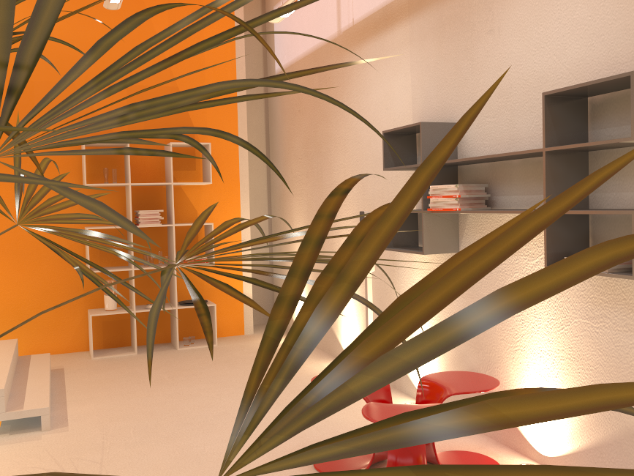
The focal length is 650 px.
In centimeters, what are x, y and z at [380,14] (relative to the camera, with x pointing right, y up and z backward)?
(47, 164, -475)

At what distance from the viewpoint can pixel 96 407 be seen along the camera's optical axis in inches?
179

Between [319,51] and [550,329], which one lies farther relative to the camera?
[319,51]

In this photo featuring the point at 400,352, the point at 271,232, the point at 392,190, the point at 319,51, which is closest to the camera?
the point at 400,352

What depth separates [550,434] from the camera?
3.31 m

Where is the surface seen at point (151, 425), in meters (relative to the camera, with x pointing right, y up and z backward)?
(-1.05, -1.19, -4.13)

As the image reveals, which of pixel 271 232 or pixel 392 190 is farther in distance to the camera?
pixel 271 232

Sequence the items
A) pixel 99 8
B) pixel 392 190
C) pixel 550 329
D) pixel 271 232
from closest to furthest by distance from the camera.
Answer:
pixel 550 329 < pixel 392 190 < pixel 99 8 < pixel 271 232

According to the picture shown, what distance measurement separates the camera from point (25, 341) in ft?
20.1

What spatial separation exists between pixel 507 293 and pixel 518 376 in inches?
122

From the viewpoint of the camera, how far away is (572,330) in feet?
10.3

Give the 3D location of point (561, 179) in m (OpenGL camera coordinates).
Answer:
(1.10, 0.27, -2.93)

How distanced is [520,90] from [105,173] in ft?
13.5

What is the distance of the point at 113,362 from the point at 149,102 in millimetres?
5315

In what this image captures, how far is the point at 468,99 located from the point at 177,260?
2.78m

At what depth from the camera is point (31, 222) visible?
2.02m

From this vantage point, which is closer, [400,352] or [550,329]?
[400,352]

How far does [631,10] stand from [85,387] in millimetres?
4444

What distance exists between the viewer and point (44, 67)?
6.09m

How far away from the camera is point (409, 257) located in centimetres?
453

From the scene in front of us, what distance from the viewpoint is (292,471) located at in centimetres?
338

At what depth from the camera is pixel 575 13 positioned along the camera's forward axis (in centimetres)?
302

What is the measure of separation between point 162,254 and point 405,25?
3460 mm
